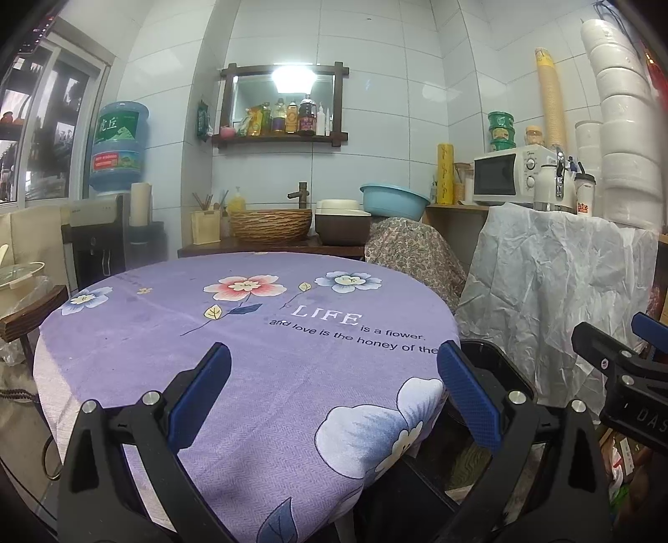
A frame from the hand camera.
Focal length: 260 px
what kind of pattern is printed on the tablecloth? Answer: flowers and some lettering
is the purple cloth at <251, 334> further away than 0.6 m from cam
Write 1 for yes and 0 for no. Answer: 0
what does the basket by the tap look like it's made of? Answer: it looks like woven wicker.
What depth does the camera see the spot at <501, 368> at? Answer: 0.497 m
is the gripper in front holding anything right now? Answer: no, its jaws are empty
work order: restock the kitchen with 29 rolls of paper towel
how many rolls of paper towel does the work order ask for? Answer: the work order asks for 29 rolls.
